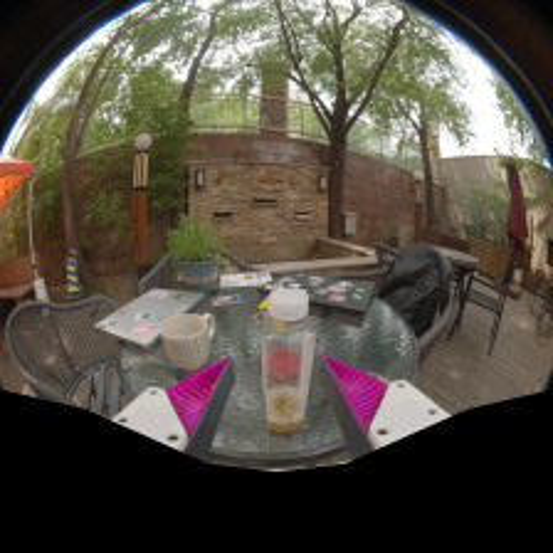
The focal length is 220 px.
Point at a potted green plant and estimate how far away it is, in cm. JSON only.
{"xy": [196, 245], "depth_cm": 67.2}
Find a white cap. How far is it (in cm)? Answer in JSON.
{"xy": [292, 304], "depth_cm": 18.6}
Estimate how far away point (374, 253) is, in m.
2.434
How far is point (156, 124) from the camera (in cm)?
204.6
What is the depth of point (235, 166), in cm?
296.2
